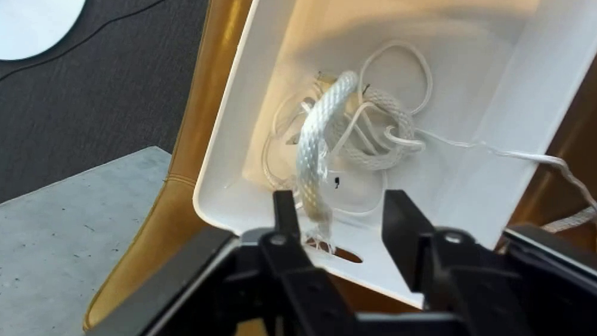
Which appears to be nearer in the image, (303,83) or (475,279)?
(475,279)

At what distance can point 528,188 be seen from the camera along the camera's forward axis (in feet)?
1.90

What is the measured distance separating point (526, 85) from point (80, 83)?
52.07 inches

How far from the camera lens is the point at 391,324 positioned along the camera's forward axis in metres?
0.09

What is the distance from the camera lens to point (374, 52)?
0.55m

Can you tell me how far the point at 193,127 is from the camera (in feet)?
1.93

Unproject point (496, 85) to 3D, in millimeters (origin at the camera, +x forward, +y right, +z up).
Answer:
(545, 236, 99)

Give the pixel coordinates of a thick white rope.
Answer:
(324,123)

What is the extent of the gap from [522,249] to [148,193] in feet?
3.15

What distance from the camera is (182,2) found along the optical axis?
131.3 centimetres

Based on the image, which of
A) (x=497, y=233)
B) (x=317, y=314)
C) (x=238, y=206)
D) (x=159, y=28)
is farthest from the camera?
(x=159, y=28)

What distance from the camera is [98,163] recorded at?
142.4 cm

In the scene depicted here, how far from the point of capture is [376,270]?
1.621 feet

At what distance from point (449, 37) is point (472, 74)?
52 mm

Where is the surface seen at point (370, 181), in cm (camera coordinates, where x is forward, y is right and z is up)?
(58.1, 9.3, -1.8)

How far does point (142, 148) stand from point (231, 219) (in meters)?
0.93

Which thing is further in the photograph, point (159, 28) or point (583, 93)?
point (159, 28)

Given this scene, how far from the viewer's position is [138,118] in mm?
1391
